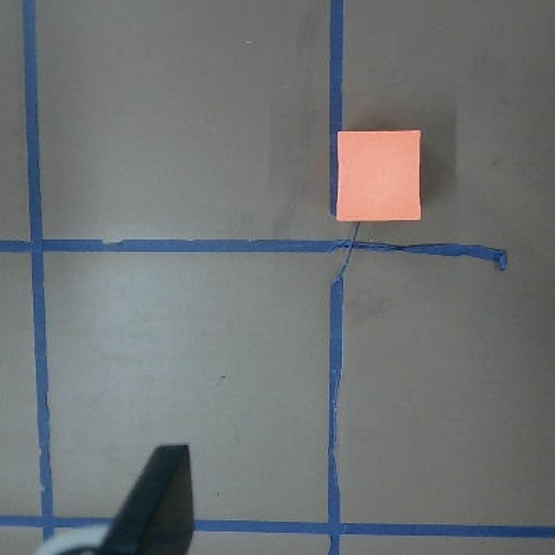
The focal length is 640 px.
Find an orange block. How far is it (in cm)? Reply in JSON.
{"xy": [379, 161], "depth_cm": 45.3}
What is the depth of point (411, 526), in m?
0.539
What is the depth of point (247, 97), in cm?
50.8
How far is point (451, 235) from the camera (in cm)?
51.4
